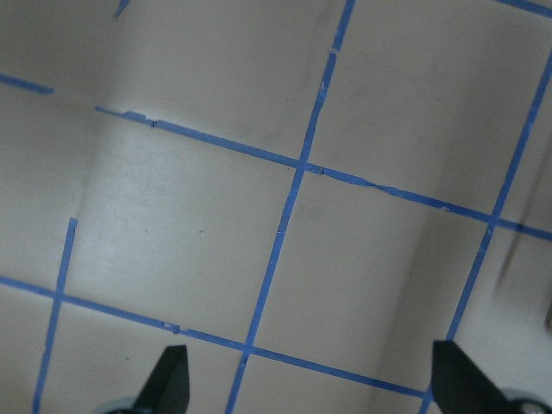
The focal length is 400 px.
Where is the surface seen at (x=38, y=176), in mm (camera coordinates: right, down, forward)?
(-290, -33, 474)

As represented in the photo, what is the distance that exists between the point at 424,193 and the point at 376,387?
25.2 cm

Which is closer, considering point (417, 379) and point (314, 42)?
point (314, 42)

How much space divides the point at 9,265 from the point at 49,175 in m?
0.127

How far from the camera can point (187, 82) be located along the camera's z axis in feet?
1.495

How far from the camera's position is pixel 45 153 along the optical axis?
0.470m

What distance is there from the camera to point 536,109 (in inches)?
17.77

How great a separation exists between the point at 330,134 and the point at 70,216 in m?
0.326

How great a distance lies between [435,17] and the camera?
440mm

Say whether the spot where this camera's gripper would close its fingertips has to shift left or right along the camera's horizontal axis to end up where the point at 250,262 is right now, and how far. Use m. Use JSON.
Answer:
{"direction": "left", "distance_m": 0.048}

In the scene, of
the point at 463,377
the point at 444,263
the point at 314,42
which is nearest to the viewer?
the point at 463,377

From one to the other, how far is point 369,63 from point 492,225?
0.239 metres

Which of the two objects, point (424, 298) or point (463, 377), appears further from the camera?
point (424, 298)

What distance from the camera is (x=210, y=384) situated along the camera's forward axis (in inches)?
19.98

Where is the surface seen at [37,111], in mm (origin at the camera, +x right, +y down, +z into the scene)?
(-284, -108, 463)

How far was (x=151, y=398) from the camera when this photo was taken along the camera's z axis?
0.111 metres

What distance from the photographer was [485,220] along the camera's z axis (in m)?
0.470

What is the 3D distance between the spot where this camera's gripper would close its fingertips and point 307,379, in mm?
381

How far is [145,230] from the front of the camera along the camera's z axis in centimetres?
48.1

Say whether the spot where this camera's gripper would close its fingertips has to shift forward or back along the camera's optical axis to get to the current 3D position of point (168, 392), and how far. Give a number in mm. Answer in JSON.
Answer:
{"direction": "back", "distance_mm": 40}

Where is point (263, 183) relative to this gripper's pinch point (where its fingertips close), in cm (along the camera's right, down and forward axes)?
(-3.2, -8.5, 31.1)

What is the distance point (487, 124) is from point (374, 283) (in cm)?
22.6

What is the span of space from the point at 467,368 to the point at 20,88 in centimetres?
52.8

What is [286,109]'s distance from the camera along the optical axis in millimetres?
458

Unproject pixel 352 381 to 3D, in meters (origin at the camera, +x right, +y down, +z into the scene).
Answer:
(0.090, 0.224, 0.503)

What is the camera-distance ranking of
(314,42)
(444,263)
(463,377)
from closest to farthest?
(463,377)
(314,42)
(444,263)
